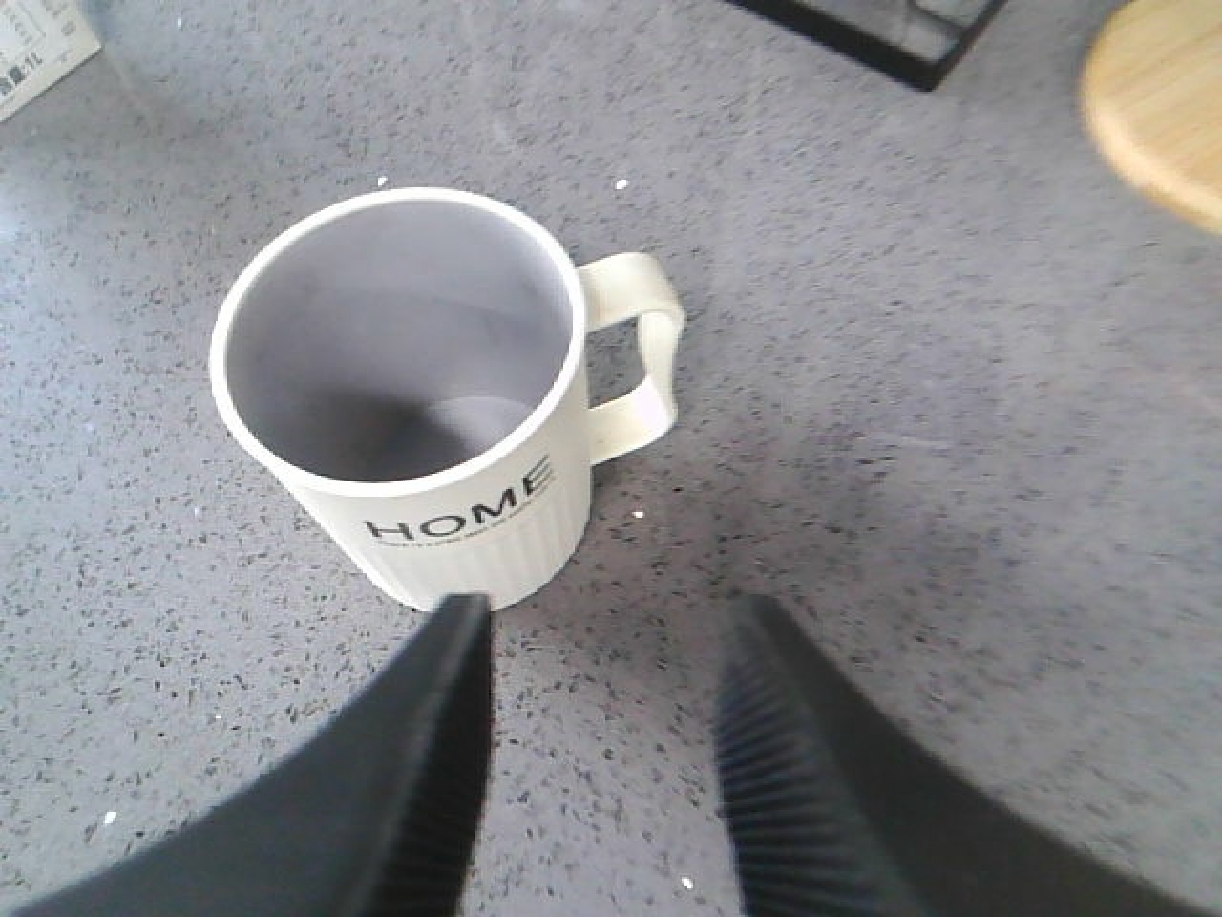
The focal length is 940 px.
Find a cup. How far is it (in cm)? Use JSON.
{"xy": [396, 362], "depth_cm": 27.7}
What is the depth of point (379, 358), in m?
0.269
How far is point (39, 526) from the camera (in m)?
0.302
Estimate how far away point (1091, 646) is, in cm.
27.0
